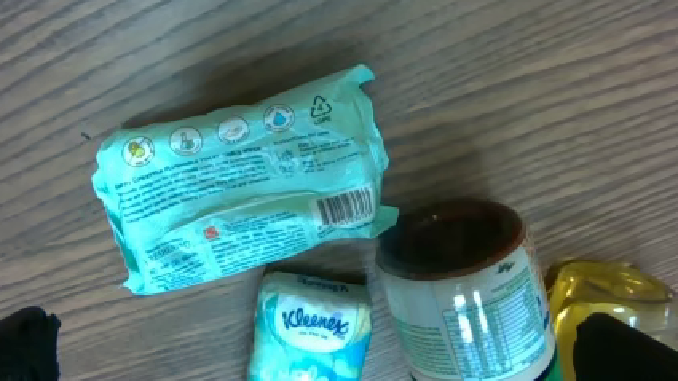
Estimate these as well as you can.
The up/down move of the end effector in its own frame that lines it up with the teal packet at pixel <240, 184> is 3.2 centimeters down.
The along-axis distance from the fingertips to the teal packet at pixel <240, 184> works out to 11.9 centimeters.
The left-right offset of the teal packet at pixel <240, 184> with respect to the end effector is 3.8 centimeters left.
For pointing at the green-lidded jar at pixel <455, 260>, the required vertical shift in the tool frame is down.
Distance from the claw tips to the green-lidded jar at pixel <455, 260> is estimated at 11.8 centimeters.
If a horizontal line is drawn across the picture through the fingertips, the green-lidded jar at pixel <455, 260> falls above it.
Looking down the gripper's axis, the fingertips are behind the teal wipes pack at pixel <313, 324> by 10.6 centimeters.
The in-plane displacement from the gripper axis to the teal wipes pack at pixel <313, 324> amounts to 0.8 centimeters left and 9.6 centimeters down.
